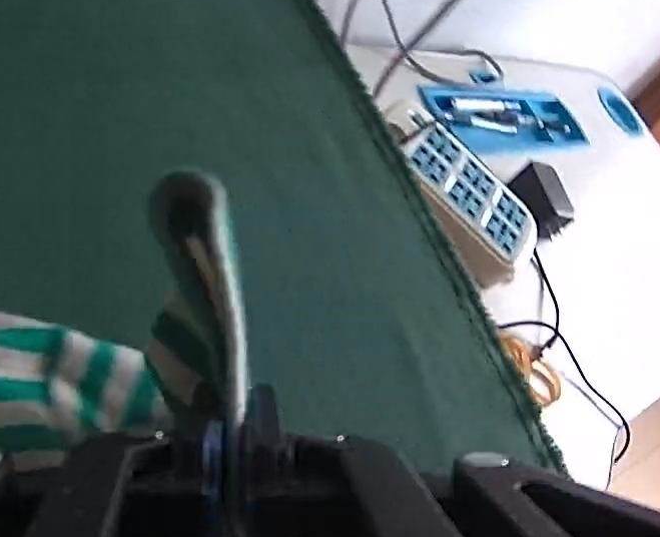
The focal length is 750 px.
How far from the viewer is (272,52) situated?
1.356 feet

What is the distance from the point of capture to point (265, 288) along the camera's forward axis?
1.043 ft

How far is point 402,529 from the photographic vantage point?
7.7cm

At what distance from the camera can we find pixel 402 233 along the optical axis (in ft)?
1.264

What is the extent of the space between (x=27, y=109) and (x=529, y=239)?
43.1 centimetres

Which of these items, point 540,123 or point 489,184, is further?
point 540,123

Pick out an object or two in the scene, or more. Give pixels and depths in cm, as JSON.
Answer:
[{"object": "green counter", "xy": [47, 35], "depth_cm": 32.7}]

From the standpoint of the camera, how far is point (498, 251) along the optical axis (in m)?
0.565

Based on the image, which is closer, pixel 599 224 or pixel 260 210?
pixel 260 210

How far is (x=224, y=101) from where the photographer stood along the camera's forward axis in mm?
368

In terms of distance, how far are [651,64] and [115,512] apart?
48.32 inches

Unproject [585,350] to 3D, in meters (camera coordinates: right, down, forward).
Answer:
(0.230, 0.075, 0.638)

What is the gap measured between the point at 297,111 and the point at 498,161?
39.1cm

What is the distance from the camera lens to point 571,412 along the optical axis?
0.580 metres

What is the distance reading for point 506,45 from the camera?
2.863 feet

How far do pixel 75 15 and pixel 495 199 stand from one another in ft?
1.234

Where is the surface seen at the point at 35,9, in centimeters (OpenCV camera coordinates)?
(-14.5, -12.8, 33.2)

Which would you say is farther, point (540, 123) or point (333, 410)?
point (540, 123)
